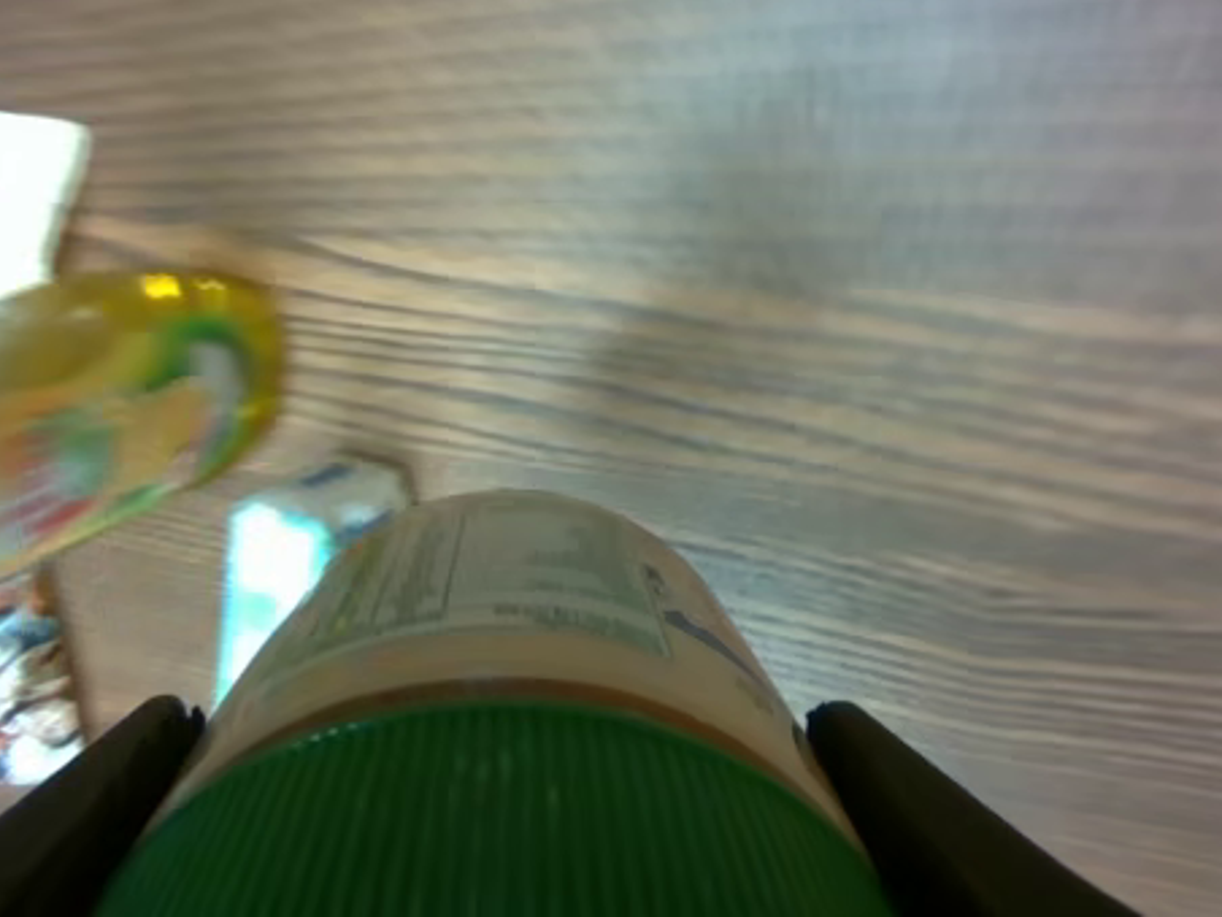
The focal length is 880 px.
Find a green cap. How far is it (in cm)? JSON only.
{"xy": [485, 807], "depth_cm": 6.1}
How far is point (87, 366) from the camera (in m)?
0.187
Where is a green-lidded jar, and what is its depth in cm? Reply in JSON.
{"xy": [509, 745], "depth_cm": 6.5}
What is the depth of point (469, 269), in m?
0.238
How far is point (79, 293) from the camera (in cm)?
19.9
